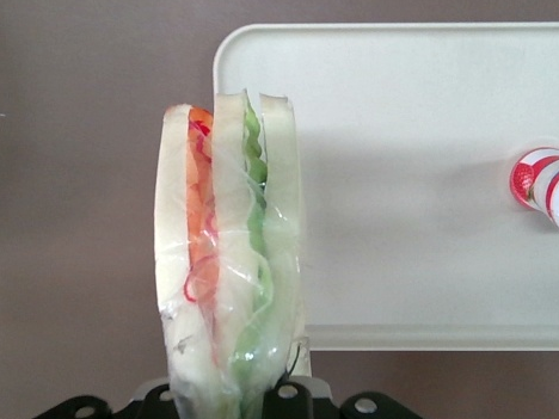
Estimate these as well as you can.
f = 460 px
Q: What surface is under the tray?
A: The tray is on a plain brownish-grey surface.
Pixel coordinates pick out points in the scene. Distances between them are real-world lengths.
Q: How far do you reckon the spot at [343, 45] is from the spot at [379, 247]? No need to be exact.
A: The estimated distance from the spot at [379, 247] to the spot at [343, 45] is 162 millimeters.
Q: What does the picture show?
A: A gripper holds a plastic-wrapped sandwich beside a white tray, with a red and white object at the right edge.
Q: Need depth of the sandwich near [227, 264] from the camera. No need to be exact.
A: The distance from the camera to the sandwich near [227, 264] is 129 millimeters.
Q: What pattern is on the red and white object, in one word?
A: Stripes
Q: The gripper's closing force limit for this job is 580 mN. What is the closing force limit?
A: The closing force limit is 580 mN.
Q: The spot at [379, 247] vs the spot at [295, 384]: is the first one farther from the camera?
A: Yes
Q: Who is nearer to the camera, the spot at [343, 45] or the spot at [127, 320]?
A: Measured from the camera, the closer of the spot at [343, 45] and the spot at [127, 320] is the spot at [343, 45].
